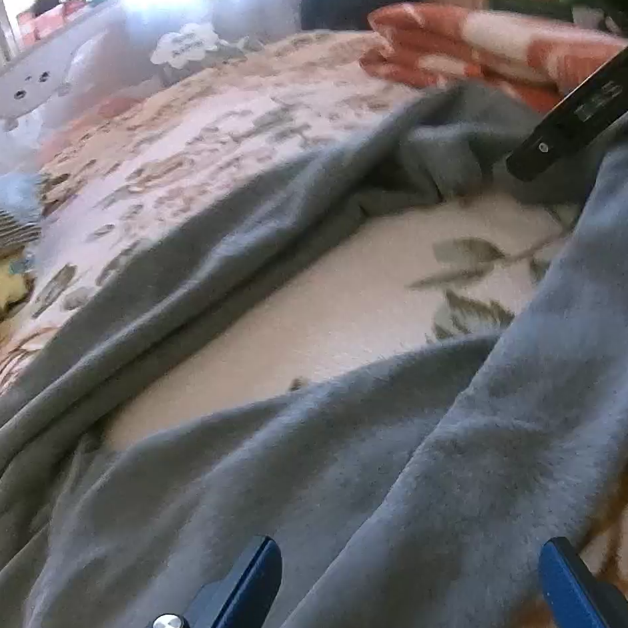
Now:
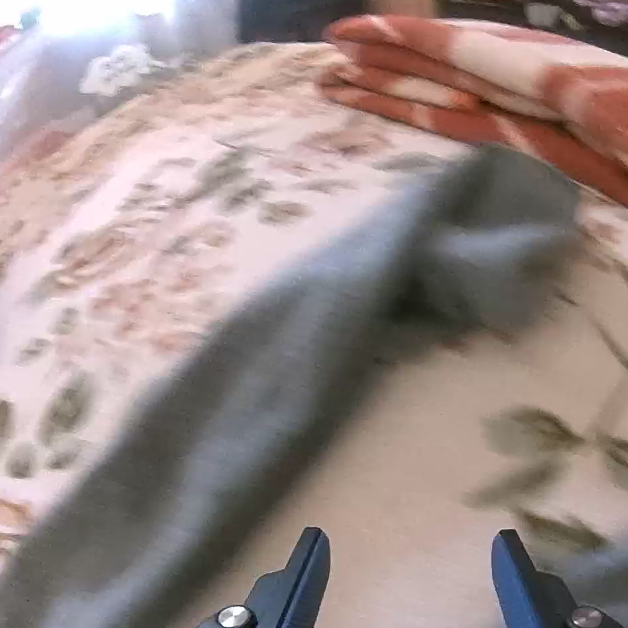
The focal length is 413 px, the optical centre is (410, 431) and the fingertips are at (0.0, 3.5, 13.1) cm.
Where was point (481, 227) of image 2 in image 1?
[448, 128]
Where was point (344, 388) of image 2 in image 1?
[338, 226]
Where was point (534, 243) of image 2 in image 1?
[484, 133]
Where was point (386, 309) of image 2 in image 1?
[370, 175]
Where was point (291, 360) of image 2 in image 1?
[292, 197]
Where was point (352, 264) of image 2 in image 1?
[345, 144]
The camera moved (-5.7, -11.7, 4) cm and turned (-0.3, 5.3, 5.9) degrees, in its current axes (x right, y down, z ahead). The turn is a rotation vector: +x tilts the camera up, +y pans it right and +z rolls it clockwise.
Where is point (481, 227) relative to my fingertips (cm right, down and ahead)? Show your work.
Match in image 1: (448, 128)
Lens distortion: too large to triangulate
Depth ≈ 21.2 cm
Right of the camera ≈ 4.1 cm
Down from the camera ≈ -11.6 cm
From the fingertips = (right, down, depth) - fingertips = (4.1, -11.6, 21.2) - (0.0, 3.5, 13.1) = (4.1, -15.1, 8.1) cm
Between the fingers? no
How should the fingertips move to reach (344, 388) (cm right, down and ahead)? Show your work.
Match in image 1: (338, 226)
Lens distortion: too large to triangulate
Depth ≈ 21.0 cm
Right of the camera = (x - centre x) · depth / focal length = (344 - 410) · 21.0 / 413 = -3.4 cm
Down from the camera = (y - centre y) · depth / focal length = (388 - 431) · 21.0 / 413 = -2.2 cm
From the fingertips = (right, down, depth) - fingertips = (-3.4, -2.2, 21.0) - (0.0, 3.5, 13.1) = (-3.4, -5.7, 7.9) cm
Between the fingers? no
